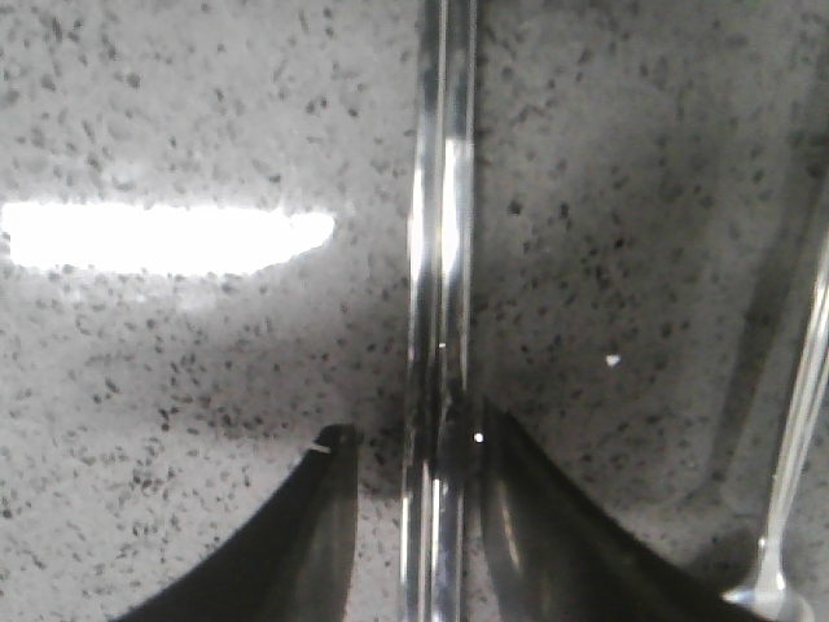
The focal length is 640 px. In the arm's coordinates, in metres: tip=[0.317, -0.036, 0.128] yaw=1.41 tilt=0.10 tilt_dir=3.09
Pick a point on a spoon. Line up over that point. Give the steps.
Spoon: pixel (764, 592)
Spot straight below the gripper: (426, 434)
Gap right in the image ≈ 0.073 m
Gap up in the image ≈ -0.040 m
Image right, in the arm's axes = (cos(yaw), sin(yaw)) = (cos(1.41), sin(1.41)) = (0.160, 0.987)
Image up, in the arm's axes = (-sin(yaw), cos(yaw)) = (-0.987, 0.160)
Move = gap right × image right + gap up × image up = 0.073 × (0.160, 0.987) + (-0.040) × (-0.987, 0.160) = (0.051, 0.066) m
New position = tip + move = (0.317, -0.036) + (0.051, 0.066) = (0.368, 0.030) m
Length of the move = √(0.051² + 0.066²) = 0.083 m
Lined up already (within 0.02 m)? 0.083 ≥ 0.02, so no
